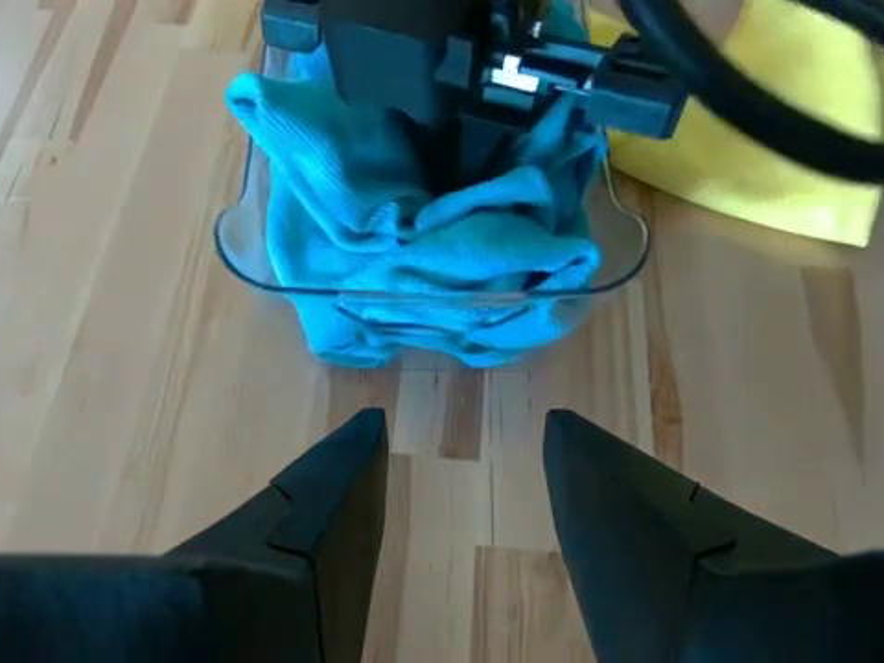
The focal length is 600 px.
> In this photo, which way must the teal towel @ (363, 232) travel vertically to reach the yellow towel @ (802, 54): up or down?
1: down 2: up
2
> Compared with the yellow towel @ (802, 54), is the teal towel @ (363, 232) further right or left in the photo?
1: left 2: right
1
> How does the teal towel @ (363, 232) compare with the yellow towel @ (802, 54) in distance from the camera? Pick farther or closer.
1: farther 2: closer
2
